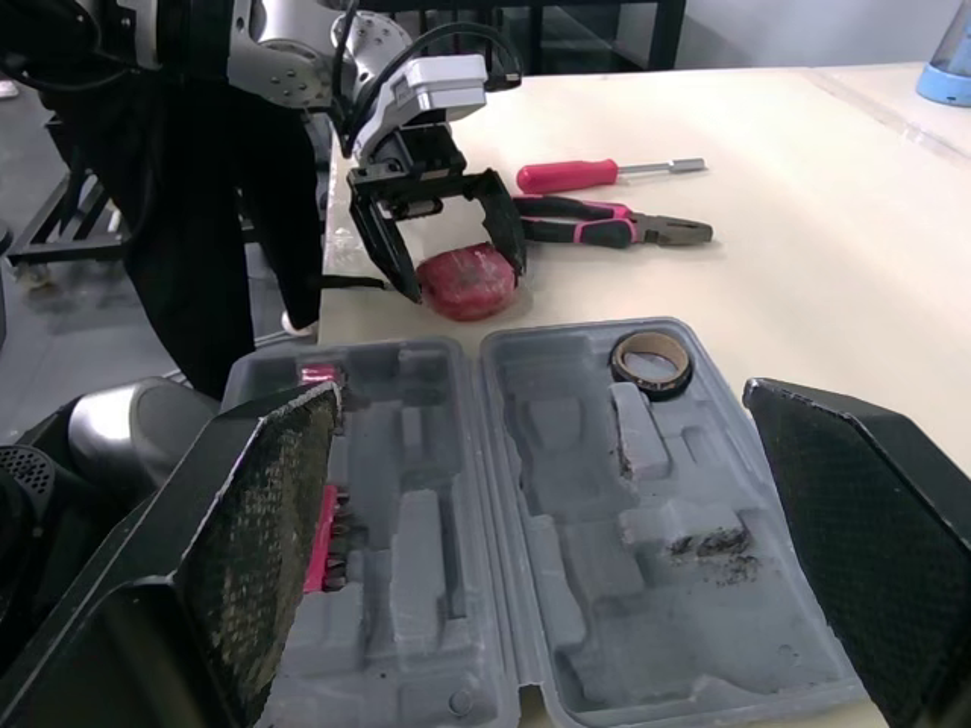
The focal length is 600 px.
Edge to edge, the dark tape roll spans 4.2cm.
